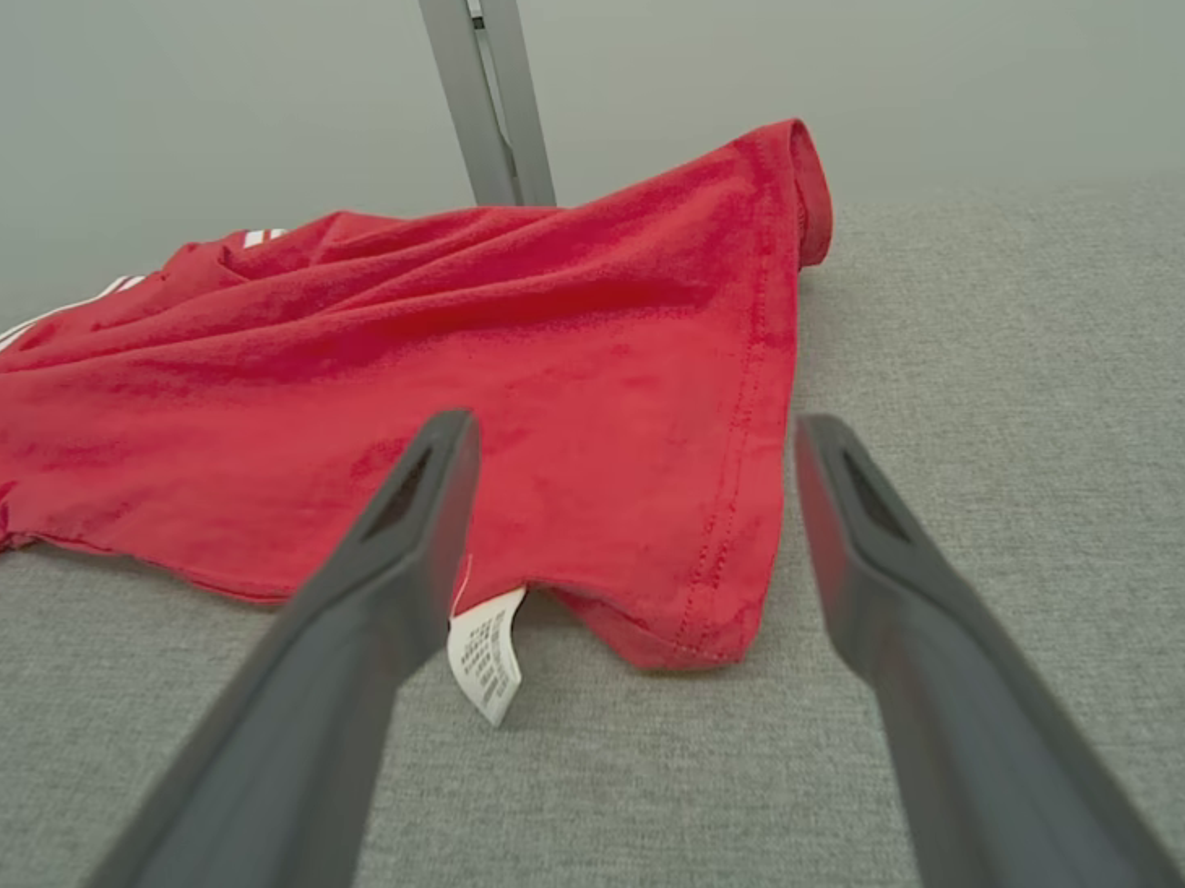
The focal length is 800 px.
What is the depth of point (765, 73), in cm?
66.3
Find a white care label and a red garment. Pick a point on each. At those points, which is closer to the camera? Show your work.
White care label: at (482, 629), depth ~ 19.4 cm
Red garment: at (179, 426), depth ~ 27.4 cm
Comparison: 19.4 < 27.4
Closer: white care label
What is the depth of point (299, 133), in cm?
73.0
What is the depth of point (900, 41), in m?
0.638
